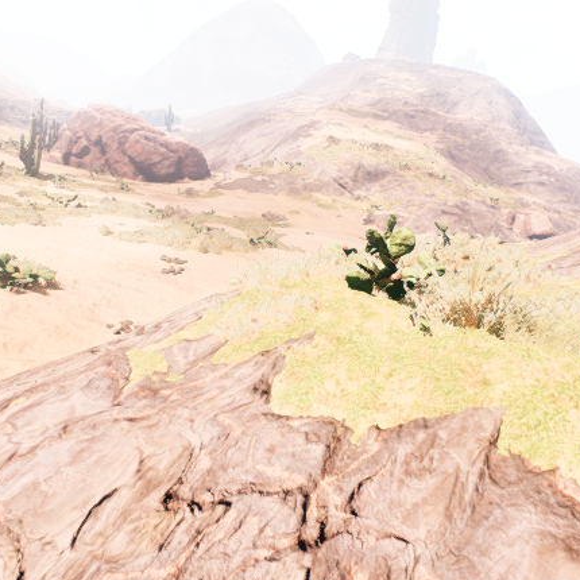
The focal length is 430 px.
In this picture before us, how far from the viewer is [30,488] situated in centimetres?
186

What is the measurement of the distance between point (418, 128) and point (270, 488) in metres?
60.4

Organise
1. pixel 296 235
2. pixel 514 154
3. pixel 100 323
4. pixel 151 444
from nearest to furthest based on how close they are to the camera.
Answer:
pixel 151 444
pixel 100 323
pixel 296 235
pixel 514 154

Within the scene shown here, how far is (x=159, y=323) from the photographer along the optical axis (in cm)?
309

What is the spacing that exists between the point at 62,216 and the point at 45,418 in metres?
15.3

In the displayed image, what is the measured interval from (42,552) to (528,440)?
5.74 ft

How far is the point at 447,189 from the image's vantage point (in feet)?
117

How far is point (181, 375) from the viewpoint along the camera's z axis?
226 centimetres

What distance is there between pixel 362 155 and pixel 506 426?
120ft

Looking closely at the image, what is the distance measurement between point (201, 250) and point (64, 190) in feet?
34.1

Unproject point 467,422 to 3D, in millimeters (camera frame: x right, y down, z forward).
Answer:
(610, 452, 1499)

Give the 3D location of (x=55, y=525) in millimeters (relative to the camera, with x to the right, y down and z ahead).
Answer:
(-892, 894, 1705)

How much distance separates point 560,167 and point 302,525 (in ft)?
215

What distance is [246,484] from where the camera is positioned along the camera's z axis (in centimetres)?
160

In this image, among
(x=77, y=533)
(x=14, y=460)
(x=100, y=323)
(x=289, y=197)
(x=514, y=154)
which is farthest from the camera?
(x=514, y=154)

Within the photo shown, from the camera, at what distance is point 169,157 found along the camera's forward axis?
101ft

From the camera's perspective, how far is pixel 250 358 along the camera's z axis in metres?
2.18

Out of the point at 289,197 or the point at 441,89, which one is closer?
the point at 289,197

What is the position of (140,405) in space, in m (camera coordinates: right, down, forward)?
(-0.72, 0.56, 2.14)

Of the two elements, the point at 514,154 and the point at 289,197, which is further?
the point at 514,154

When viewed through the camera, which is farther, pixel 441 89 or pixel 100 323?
pixel 441 89

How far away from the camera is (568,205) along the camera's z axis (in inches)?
1927

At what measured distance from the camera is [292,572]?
137 cm
